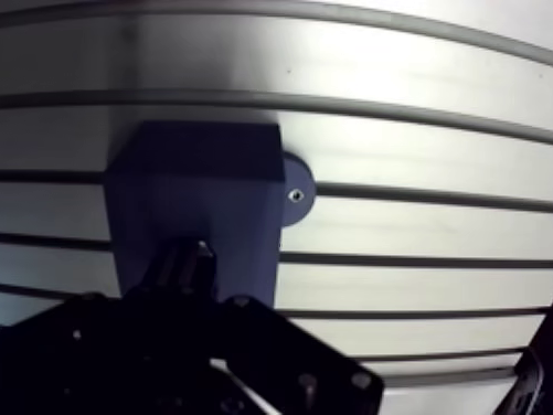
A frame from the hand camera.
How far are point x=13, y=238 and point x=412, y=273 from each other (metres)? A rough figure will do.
0.28 metres
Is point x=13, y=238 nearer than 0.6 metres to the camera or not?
yes
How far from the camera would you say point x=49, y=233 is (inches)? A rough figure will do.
10 inches
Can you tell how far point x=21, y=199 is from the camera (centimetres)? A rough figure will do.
24 centimetres
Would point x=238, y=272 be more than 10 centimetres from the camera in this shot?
yes
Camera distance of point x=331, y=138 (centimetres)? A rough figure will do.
23 centimetres
